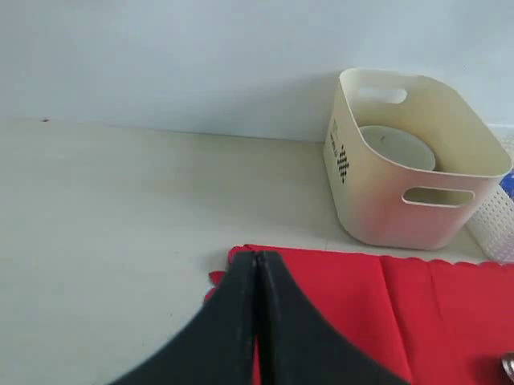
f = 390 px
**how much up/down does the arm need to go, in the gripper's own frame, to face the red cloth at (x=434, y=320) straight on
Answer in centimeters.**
22.7 centimeters down relative to the gripper axis.

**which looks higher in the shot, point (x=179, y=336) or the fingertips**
In the shot, the fingertips appear higher than point (x=179, y=336).

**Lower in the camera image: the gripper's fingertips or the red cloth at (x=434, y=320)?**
The red cloth at (x=434, y=320) is lower in the camera image.

